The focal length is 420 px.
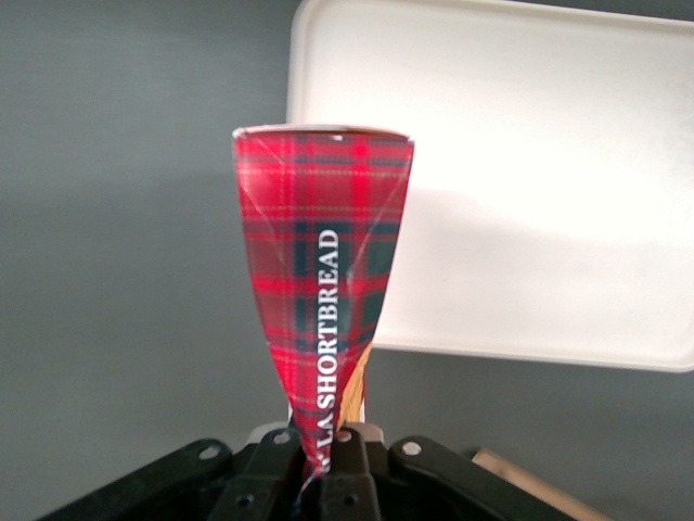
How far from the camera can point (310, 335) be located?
0.102 m

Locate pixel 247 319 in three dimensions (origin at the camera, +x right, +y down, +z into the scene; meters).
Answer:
(-0.086, 0.045, 0.353)

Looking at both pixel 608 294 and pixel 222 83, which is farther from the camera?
pixel 608 294

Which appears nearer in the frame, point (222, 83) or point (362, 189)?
point (362, 189)

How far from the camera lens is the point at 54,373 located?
0.362 meters

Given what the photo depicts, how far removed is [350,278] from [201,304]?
278 mm

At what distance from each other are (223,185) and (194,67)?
0.085 m

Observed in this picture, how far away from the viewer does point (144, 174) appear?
321mm

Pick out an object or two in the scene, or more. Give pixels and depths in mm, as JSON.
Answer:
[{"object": "box", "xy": [322, 282], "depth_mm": 100}, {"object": "tray", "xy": [522, 162], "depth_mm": 322}]

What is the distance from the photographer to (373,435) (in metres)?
0.129

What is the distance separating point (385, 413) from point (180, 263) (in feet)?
0.719

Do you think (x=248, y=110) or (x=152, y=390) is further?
(x=152, y=390)

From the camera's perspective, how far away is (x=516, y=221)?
333mm

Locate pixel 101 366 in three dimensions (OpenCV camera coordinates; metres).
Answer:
(-0.215, 0.087, 0.361)

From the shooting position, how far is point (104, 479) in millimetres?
390

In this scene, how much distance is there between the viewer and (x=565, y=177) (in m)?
0.325

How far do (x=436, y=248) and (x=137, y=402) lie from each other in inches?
11.53

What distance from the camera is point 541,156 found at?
0.321 metres
